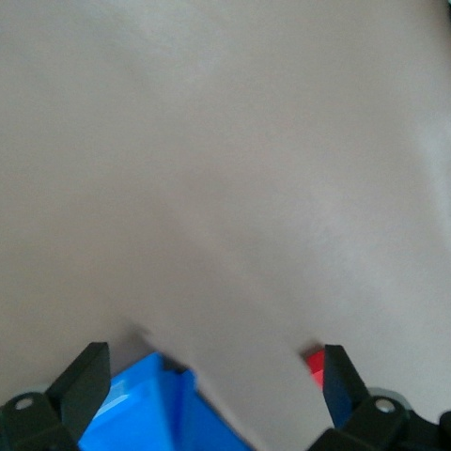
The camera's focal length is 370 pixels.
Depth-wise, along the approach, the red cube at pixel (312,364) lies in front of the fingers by 349 millimetres.
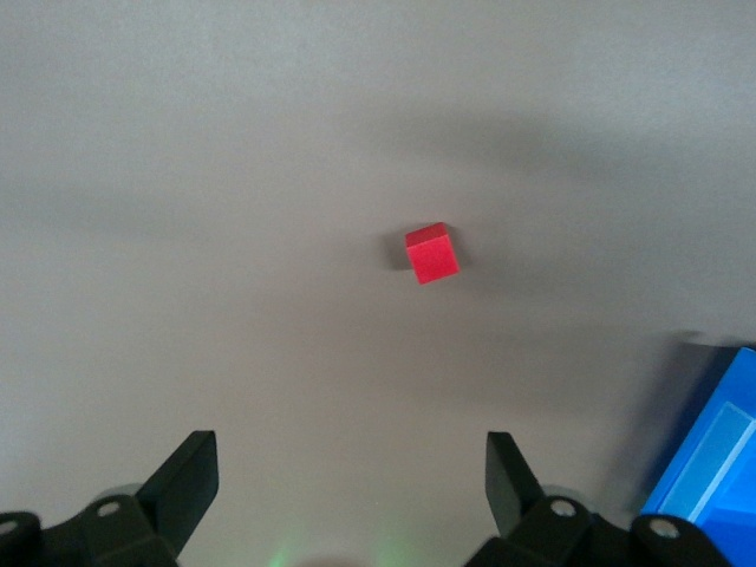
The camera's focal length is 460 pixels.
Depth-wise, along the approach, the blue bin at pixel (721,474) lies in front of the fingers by 235 millimetres.
